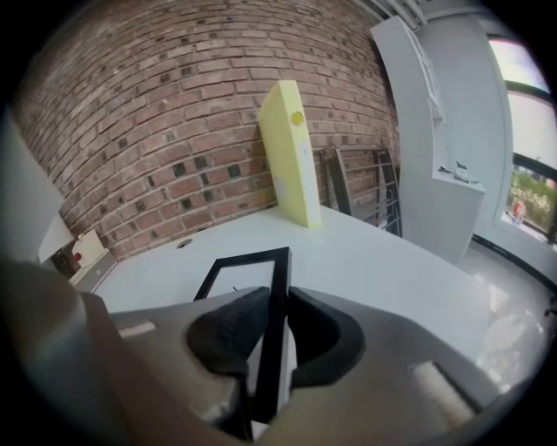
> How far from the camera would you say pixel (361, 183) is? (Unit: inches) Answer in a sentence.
It's 26.4 in away.
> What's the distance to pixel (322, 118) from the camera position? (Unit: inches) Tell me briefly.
Somewhere near 18.6 in.
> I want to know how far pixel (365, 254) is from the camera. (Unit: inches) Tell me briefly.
Somewhere near 8.0 in.
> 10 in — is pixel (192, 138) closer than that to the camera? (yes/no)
No
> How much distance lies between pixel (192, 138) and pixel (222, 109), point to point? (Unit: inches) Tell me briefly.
approx 5.4 in
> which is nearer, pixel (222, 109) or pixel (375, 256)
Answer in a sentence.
The closer one is pixel (375, 256).
